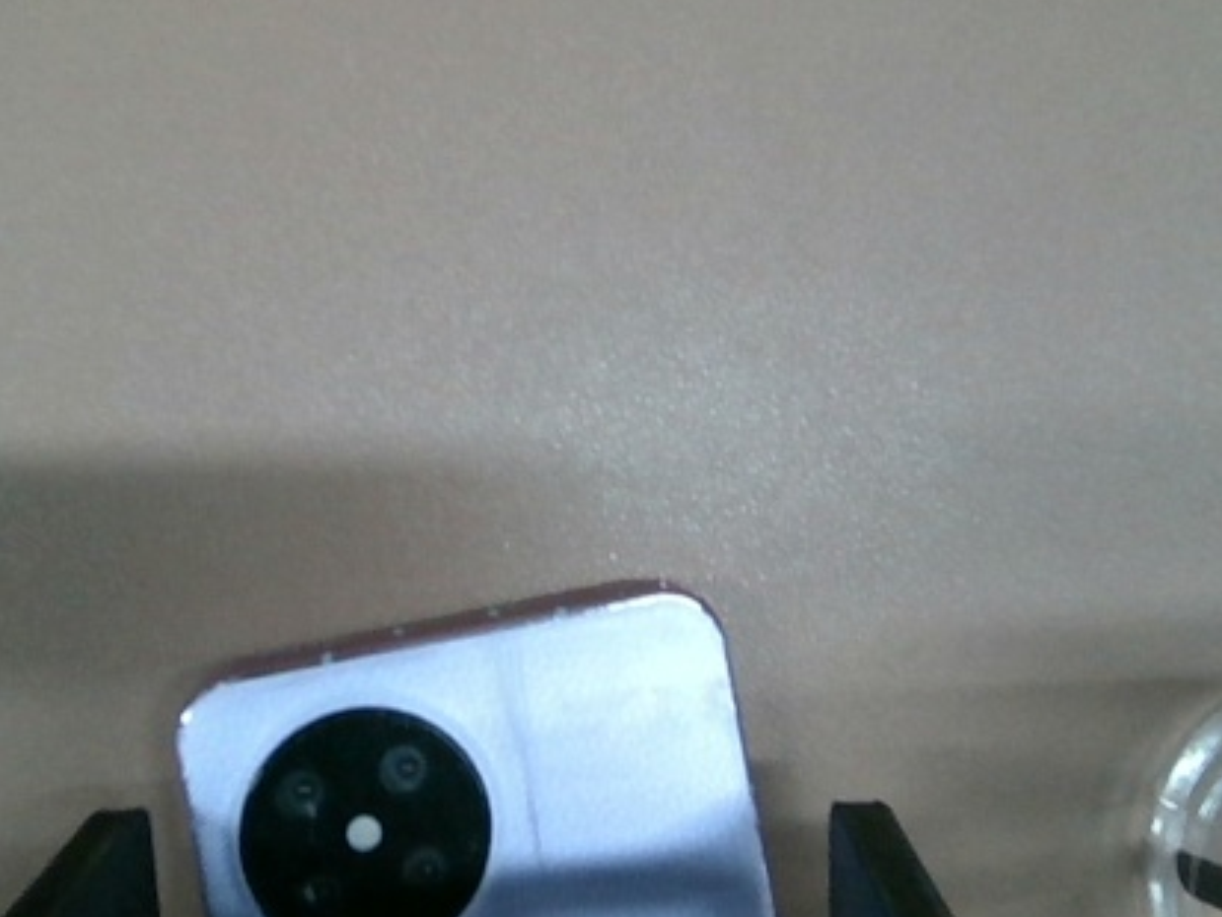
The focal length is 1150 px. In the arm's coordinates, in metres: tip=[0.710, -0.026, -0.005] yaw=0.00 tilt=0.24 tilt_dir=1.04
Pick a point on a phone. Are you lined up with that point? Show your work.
Phone: at (474, 865)
Spot straight below the gripper: (493, 826)
Gap right in the picture ≈ -0.004 m
Gap up in the picture ≈ -0.002 m
Picture right, in the arm's axes = (cos(yaw), sin(yaw)) = (cos(0.00), sin(0.00)) = (1.000, 0.000)
Picture up, in the arm's axes = (-sin(yaw), cos(yaw)) = (0.000, 1.000)
Move = gap right * picture right + gap up * picture up = -0.004 * (1.000, 0.000) + (-0.002) * (0.000, 1.000) = (-0.004, -0.002) m
New position = tip + move = (0.710, -0.026) + (-0.004, -0.002) = (0.706, -0.028) m
Length of the move = sqrt((-0.004)^2 + (-0.002)^2) = 0.004 m
Lined up (within 0.02 m)? 0.004 < 0.02, so yes
